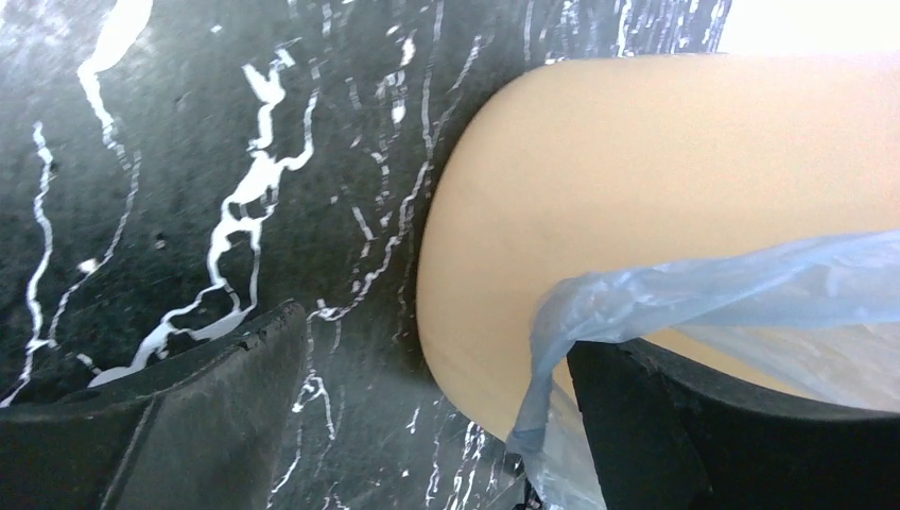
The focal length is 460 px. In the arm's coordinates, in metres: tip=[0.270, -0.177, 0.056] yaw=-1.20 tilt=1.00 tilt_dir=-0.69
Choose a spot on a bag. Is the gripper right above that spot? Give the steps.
Bag: pixel (792, 305)
Spot straight below the gripper: (338, 275)
Error right in the image ≈ 0.017 m
Error up in the image ≈ 0.028 m (measured in the arm's xy plane; from this camera angle, the point appears below the landing spot)
Image right, in the arm's axes = (cos(yaw), sin(yaw)) = (cos(-1.20), sin(-1.20)) = (0.362, -0.932)
Image up, in the arm's axes = (-sin(yaw), cos(yaw)) = (0.932, 0.362)
Move = error right * image right + error up * image up = 0.017 * (0.362, -0.932) + 0.028 * (0.932, 0.362) = (0.032, -0.006) m
Target = tip + move = (0.270, -0.177) + (0.032, -0.006) = (0.302, -0.183) m
Distance to move = sqrt(0.032^2 + (-0.006)^2) = 0.033 m
Lined up (within 0.02 m)? 0.033 >= 0.02, so no
